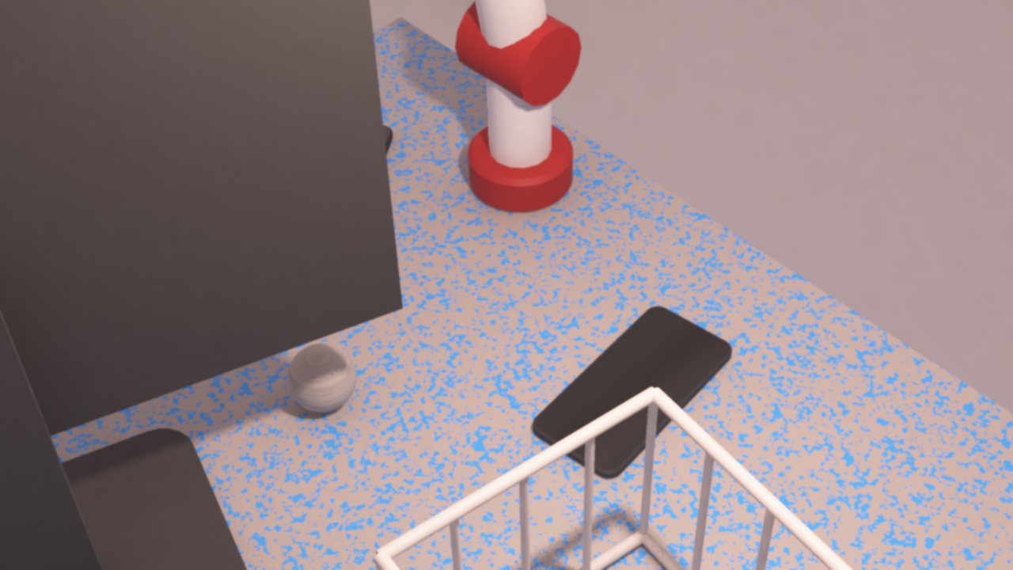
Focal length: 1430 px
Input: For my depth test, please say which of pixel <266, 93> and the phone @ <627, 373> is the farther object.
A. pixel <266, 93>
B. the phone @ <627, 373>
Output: B
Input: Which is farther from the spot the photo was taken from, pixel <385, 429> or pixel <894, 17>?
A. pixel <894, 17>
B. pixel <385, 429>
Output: A
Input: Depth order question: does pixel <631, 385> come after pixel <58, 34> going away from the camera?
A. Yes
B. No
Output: A
